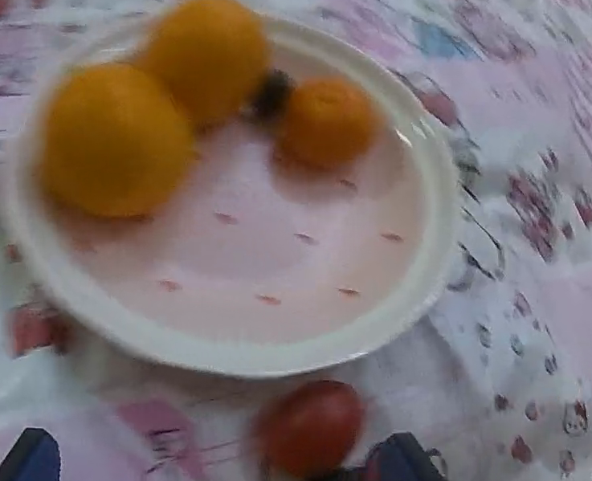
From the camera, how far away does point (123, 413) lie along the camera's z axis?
0.532 feet

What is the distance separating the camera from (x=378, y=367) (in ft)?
0.639

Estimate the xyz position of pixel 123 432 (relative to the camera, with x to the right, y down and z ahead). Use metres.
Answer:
(-0.061, 0.068, 0.159)

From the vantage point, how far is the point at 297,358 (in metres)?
0.166

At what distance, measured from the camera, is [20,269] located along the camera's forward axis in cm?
17.0

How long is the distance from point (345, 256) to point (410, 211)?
0.127ft

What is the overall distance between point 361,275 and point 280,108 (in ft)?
0.293

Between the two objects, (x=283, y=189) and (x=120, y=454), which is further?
(x=283, y=189)

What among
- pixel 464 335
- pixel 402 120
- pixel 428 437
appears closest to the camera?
pixel 428 437

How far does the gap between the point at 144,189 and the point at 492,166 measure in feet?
0.624

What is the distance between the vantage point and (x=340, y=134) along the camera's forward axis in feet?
0.728

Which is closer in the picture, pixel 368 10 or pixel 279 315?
pixel 279 315

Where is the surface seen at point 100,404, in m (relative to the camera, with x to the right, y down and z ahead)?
(-0.069, 0.058, 0.160)

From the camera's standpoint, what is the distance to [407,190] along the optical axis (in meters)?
0.234

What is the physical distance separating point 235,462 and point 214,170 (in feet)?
0.420

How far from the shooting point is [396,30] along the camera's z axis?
11.74 inches

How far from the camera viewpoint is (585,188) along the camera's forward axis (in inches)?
11.79

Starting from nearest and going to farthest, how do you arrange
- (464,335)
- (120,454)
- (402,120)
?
(120,454) < (464,335) < (402,120)

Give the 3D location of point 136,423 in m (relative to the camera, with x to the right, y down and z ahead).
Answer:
(-0.057, 0.065, 0.162)

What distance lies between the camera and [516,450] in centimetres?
19.6

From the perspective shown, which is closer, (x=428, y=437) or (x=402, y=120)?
(x=428, y=437)

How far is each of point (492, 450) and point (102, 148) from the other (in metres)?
0.200

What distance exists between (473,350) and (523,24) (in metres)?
0.265
